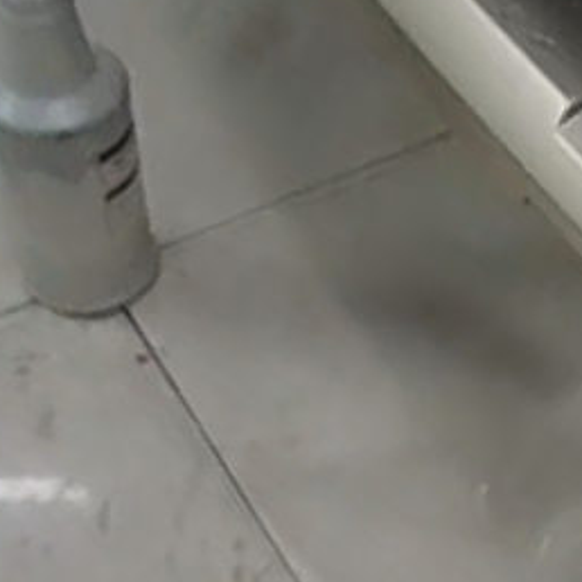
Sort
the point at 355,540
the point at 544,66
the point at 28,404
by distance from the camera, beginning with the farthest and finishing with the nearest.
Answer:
the point at 28,404 → the point at 355,540 → the point at 544,66

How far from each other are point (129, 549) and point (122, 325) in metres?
0.180

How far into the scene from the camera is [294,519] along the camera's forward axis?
770 mm

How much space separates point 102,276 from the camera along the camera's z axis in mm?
900

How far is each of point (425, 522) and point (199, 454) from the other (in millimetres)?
147

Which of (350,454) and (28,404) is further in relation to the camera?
(28,404)

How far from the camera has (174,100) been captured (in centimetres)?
85.0

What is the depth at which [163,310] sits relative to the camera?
36.08 inches

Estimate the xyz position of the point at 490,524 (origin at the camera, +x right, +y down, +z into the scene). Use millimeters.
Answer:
(107, 125, 724)

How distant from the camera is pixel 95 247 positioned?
0.879m

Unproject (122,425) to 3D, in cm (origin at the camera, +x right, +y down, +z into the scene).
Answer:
(-10.2, 8.2, 84.3)

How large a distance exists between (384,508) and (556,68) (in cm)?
28.9

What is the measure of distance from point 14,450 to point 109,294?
0.404 ft

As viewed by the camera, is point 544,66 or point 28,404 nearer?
point 544,66

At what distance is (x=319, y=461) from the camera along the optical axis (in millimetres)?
785

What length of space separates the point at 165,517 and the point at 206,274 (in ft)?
0.617

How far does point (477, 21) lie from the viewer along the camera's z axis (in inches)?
23.21

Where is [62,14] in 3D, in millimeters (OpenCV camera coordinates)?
(-125, -151, 776)

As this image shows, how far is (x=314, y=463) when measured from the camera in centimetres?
78.7

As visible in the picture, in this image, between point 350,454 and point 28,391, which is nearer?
point 350,454

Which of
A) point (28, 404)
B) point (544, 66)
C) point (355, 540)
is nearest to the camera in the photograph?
point (544, 66)

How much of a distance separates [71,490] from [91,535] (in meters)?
0.035

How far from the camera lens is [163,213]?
0.909 metres
